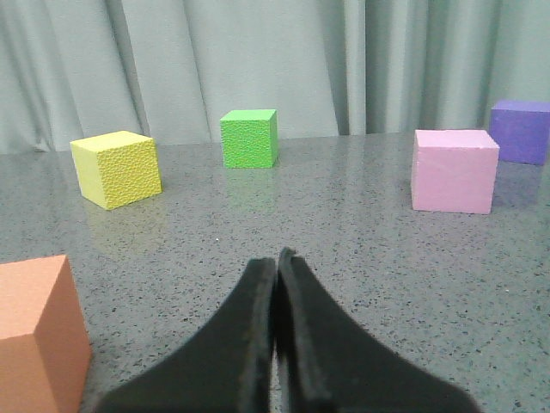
Operator: If this image were rotated 180 degrees, on which side of the lilac cube at (520,122) would the orange cube at (45,344) be, right or left?
Robot: right
Operator: If the column index for the yellow cube at (117,163) were accidentally copied from the lilac cube at (520,122), would it be too large or too small, with columns numbered left to right?
Robot: too large
Operator: For which would a laser rangefinder at the camera measure a shorter light flight time: the orange cube at (45,344) or the green cube at (249,131)?
Robot: the orange cube
Operator: From the camera's view, which side of the green cube at (249,131) should you push, left or right, to slide it toward the yellow cube at (117,163)?
Robot: right
Operator: If someone said the orange cube at (45,344) is farther from the camera than the lilac cube at (520,122), would they be right or wrong?
Robot: wrong
